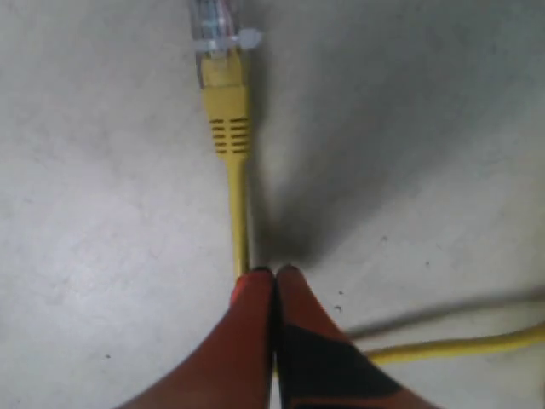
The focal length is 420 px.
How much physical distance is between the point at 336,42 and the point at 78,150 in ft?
0.24

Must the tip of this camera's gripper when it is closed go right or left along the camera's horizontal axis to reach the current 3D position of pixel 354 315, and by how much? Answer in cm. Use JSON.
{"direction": "right", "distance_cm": 2.7}

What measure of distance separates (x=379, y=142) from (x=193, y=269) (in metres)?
0.07

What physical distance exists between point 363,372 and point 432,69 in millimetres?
77

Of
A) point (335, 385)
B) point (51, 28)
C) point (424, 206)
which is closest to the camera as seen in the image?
point (335, 385)

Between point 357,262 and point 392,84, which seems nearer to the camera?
point 392,84

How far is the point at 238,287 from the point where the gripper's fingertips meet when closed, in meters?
0.01

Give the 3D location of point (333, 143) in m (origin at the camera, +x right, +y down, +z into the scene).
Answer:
(0.017, -0.012, 0.115)

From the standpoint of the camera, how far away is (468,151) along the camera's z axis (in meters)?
0.12

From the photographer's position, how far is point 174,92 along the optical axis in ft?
0.35

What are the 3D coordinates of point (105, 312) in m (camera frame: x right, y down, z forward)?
(-0.053, 0.040, 0.134)

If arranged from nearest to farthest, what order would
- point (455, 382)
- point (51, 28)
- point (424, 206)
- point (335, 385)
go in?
1. point (335, 385)
2. point (51, 28)
3. point (424, 206)
4. point (455, 382)

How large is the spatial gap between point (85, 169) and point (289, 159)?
0.06m

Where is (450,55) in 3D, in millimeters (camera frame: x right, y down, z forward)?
(45, -33, 108)

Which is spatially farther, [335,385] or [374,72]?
[374,72]

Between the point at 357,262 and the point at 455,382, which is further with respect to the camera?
the point at 455,382

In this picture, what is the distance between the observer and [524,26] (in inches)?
4.17

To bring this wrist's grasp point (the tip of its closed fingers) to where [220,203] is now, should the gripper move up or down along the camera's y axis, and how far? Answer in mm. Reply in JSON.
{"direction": "up", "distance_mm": 27}

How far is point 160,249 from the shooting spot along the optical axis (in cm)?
12.6

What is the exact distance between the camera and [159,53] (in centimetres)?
10.2

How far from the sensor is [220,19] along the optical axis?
9.4 cm

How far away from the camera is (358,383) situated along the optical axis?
65 millimetres

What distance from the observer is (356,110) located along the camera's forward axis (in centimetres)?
11.2

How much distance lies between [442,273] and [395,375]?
0.05m

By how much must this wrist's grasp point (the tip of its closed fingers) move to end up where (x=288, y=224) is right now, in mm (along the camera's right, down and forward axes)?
(3, -20, 6)

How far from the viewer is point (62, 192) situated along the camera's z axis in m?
0.12

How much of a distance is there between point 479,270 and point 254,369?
0.10m
